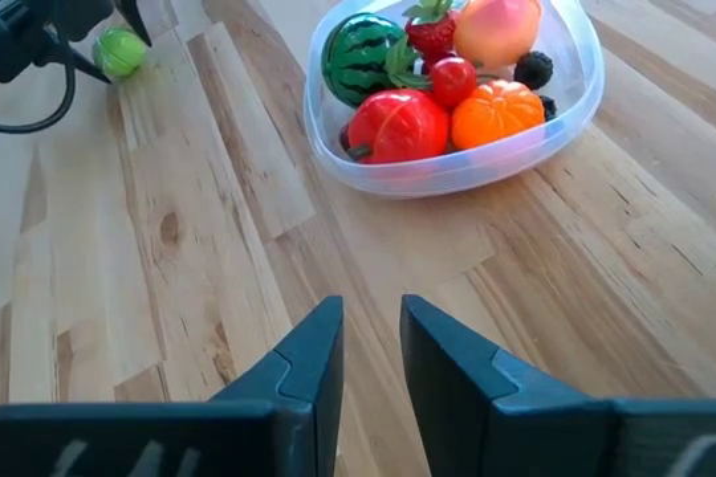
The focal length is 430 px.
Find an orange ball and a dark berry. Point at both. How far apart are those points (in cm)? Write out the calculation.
Orange ball: at (500, 111), depth ≈ 25.4 cm
Dark berry: at (535, 65), depth ≈ 27.7 cm
Difference in the image plane ≈ 4.9 cm
Depth difference = 27.7 - 25.4 = 2.3 cm
Distance = √(difference in the image plane² + depth difference²) = √(4.9² + 2.3²) = 5.4 cm
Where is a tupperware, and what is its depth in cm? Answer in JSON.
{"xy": [458, 171], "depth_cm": 25.0}
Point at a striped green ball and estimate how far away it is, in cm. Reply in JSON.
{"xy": [361, 39], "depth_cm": 28.6}
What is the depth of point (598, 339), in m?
0.22
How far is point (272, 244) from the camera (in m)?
0.30
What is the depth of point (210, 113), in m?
0.39
